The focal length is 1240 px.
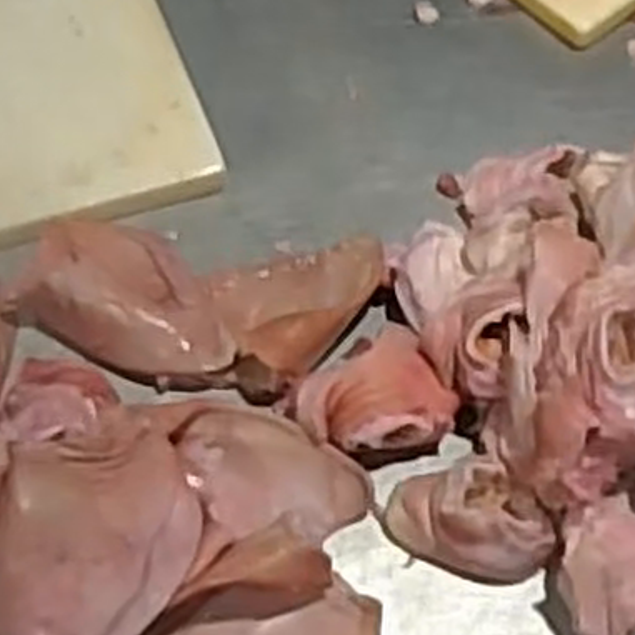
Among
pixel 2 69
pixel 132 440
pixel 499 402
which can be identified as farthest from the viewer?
pixel 2 69

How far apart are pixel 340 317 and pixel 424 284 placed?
62mm

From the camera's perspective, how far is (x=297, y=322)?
0.828m

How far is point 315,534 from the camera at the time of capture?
791 mm

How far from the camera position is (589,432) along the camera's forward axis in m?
0.713

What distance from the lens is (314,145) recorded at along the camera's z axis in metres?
0.966

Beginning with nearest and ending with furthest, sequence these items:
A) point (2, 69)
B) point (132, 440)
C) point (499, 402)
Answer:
point (132, 440) < point (499, 402) < point (2, 69)

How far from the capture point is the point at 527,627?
77.1 cm

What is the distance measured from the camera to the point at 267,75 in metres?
0.994

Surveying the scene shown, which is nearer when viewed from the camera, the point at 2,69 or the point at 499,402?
the point at 499,402

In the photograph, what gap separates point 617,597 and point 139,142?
1.508 feet

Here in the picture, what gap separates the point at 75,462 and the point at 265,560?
123 millimetres

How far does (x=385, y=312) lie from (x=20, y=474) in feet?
0.956

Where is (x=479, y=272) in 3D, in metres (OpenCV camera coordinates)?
(0.109, -0.031, 0.847)

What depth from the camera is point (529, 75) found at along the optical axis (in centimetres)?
100.1

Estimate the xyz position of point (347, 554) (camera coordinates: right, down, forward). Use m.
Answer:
(0.018, 0.145, 0.790)

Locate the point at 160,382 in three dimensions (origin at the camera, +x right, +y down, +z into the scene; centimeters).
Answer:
(-10.4, 4.3, 83.3)

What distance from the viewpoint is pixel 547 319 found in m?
0.759

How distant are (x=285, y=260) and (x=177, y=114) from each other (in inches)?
5.80

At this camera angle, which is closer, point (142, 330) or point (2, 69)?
point (142, 330)

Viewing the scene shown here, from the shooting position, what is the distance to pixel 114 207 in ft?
2.928

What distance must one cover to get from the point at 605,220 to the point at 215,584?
334mm
